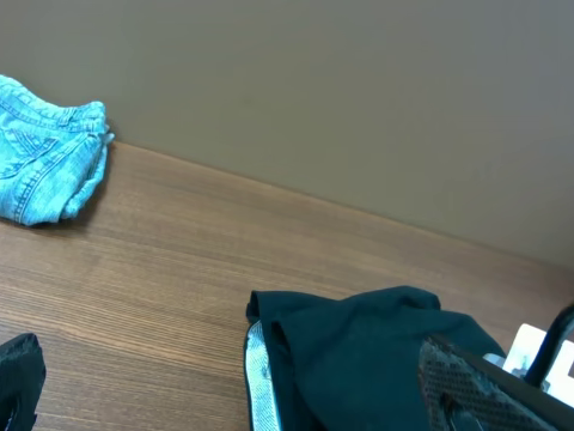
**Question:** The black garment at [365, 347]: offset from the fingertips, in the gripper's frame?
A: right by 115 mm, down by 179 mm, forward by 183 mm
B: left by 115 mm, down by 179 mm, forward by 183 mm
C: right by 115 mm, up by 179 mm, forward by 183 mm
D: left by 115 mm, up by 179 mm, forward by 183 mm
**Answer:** A

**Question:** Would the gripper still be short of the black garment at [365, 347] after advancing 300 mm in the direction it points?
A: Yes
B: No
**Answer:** B

